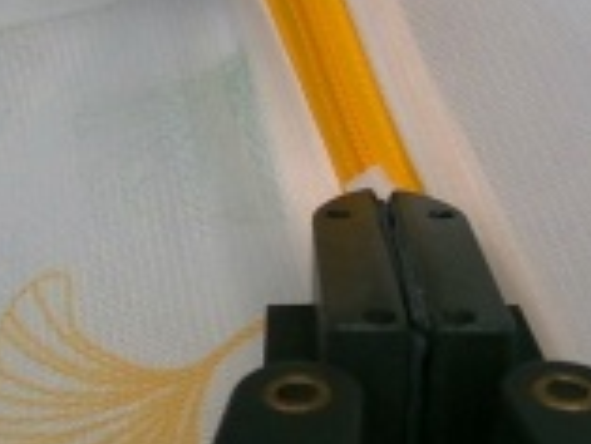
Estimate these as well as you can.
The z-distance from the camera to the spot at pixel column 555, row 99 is 11.7 cm.
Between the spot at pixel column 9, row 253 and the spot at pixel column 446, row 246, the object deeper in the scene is the spot at pixel column 9, row 253.
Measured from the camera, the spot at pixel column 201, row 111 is 13.0 cm away.
